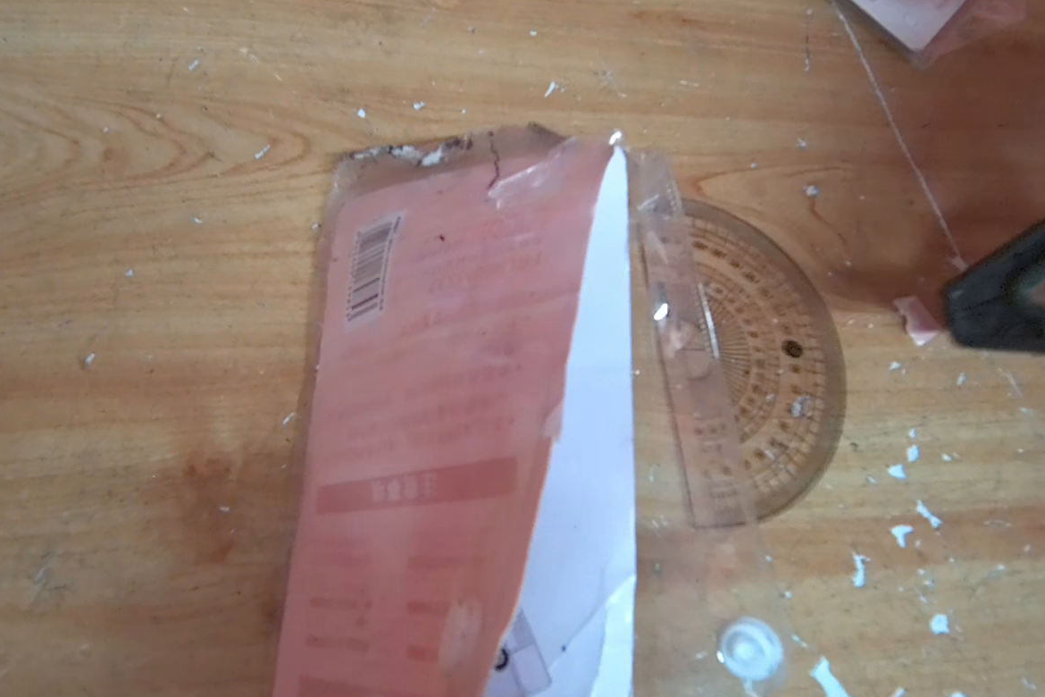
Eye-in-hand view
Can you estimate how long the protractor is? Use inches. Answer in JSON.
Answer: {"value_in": 3.1}
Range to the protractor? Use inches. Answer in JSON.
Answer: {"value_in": 7.2}
